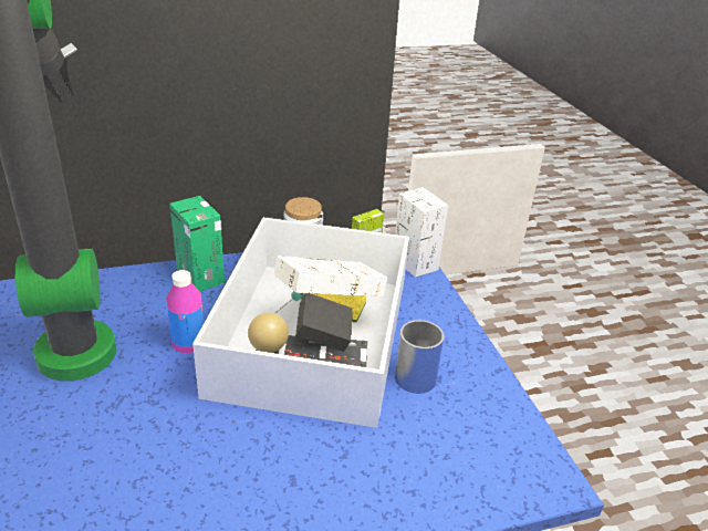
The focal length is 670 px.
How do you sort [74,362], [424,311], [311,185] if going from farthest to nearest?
[311,185], [424,311], [74,362]

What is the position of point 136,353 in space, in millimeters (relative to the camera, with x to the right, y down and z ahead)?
(-387, 157, 1202)

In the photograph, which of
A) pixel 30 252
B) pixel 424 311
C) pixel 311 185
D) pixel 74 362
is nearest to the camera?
pixel 30 252

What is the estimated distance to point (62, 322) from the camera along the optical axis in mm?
1096

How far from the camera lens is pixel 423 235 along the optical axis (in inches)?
54.40

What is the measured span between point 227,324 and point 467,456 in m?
0.471

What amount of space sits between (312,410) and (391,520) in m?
0.223

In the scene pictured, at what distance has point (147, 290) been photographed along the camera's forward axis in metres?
1.355

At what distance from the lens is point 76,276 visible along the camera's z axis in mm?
1058

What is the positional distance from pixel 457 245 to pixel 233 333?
1.835 m

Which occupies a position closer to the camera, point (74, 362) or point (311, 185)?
point (74, 362)

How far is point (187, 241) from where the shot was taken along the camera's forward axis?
1.301m

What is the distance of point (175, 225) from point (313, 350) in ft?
1.359

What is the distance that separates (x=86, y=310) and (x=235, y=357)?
0.265 metres

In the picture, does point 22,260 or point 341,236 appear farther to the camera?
point 341,236

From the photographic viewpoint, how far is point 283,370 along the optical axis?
3.447 ft

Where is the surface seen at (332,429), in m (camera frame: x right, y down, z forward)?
(-0.035, 0.263, 1.080)

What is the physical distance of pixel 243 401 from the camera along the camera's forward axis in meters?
1.105

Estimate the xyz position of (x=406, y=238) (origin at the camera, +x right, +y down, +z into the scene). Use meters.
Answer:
(0.104, -0.054, 1.342)

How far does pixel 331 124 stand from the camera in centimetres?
166.8

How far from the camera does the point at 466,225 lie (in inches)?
114.12

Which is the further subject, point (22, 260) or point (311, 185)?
point (311, 185)

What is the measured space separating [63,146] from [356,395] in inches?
36.39
